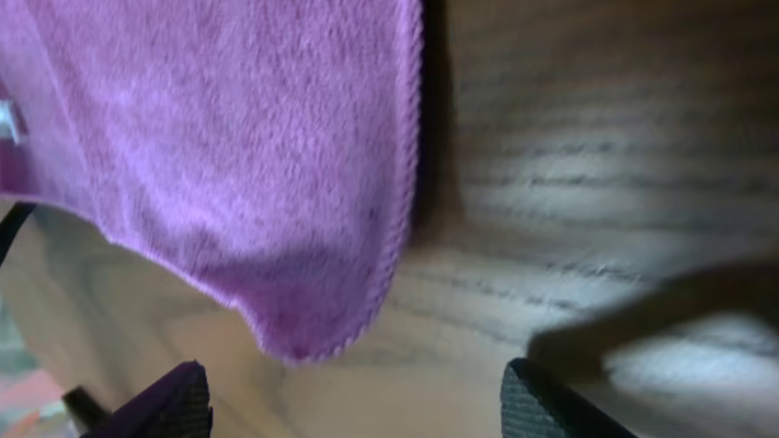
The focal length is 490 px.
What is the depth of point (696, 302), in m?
0.068
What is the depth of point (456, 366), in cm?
10.7
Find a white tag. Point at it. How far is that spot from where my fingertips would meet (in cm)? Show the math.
Where the fingertips would meet: at (347, 398), depth ≈ 9.5 cm
White tag: at (2, 107), depth ≈ 26.1 cm
Forward = object depth - fingertip depth = 26.1 - 9.5 = 16.6 cm
Right of the fingertips ≈ -18.6 cm
Down from the fingertips ≈ -9.4 cm
Straight-line distance = sqrt(forward^2 + right^2 + down^2) = sqrt(16.6^2 + (-18.6)^2 + (-9.4)^2) = 26.6 cm
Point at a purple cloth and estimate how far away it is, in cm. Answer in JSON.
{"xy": [204, 70], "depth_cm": 12.6}
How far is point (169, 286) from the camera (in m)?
0.215
